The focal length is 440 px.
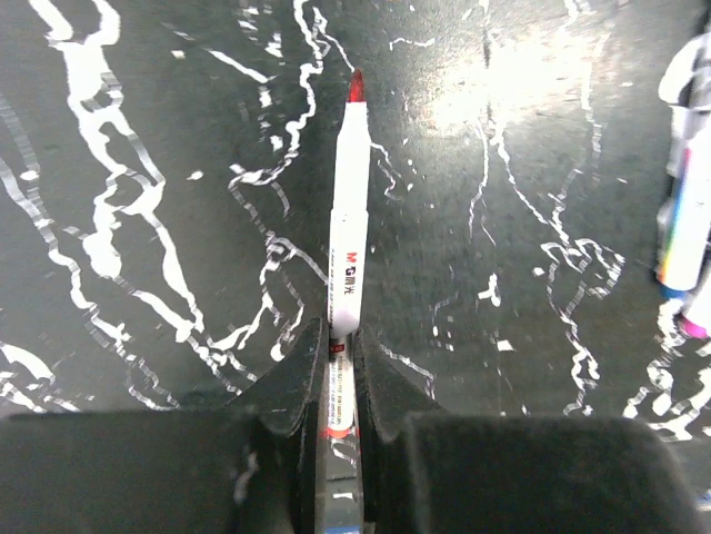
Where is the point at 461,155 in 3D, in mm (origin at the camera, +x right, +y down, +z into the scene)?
(38, -39, 147)

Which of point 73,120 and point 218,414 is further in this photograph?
point 73,120

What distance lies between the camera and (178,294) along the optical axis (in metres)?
0.187

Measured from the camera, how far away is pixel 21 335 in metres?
0.204

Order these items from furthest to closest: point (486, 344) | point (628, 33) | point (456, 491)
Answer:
point (486, 344), point (628, 33), point (456, 491)

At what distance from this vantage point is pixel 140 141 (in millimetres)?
147

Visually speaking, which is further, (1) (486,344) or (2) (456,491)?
(1) (486,344)

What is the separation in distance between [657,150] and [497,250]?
62 mm

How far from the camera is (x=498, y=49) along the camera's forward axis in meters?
0.128

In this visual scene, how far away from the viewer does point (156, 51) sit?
0.130 m

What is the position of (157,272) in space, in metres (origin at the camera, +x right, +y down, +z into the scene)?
(-0.079, 0.001, 0.180)

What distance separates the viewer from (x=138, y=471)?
1.18 inches

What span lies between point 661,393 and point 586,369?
4.7 centimetres

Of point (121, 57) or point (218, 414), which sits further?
point (121, 57)

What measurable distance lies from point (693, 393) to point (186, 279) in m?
0.252

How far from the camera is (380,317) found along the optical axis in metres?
0.192

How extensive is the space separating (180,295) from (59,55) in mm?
96

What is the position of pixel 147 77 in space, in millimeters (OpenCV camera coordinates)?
(-63, -60, 135)

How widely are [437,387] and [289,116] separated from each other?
14.9 centimetres

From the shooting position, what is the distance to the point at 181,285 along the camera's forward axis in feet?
0.603

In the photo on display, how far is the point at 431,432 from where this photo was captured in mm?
32

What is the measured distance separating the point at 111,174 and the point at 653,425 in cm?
28.9

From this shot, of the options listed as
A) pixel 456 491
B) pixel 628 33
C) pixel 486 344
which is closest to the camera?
pixel 456 491
